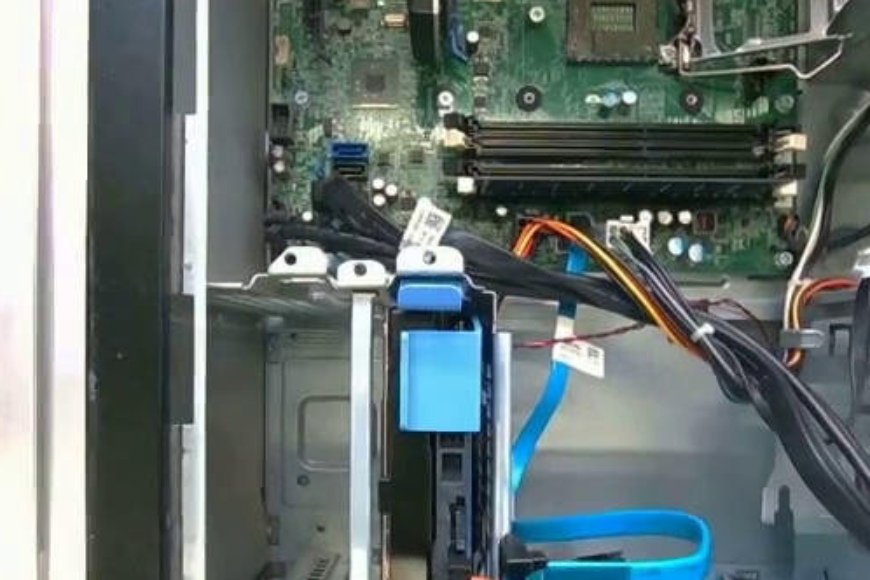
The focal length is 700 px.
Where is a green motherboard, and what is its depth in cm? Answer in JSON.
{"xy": [554, 20], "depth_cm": 31.9}
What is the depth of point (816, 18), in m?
0.29
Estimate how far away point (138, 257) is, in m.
0.16
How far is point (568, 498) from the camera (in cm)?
34.0
